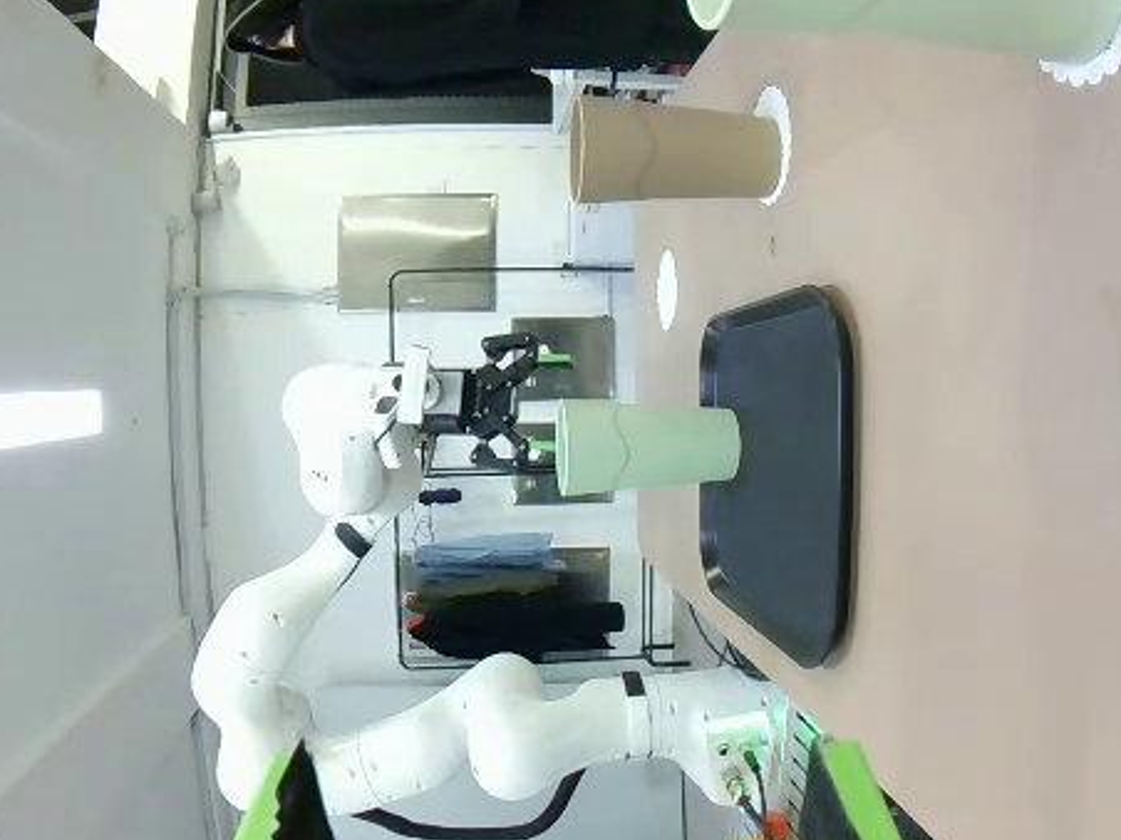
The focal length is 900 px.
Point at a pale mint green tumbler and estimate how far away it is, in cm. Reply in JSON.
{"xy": [616, 447], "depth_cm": 76.3}
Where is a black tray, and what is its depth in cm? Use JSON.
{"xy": [775, 355], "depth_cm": 67.2}
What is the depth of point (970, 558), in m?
0.414
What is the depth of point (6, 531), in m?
2.401
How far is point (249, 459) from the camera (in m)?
4.327
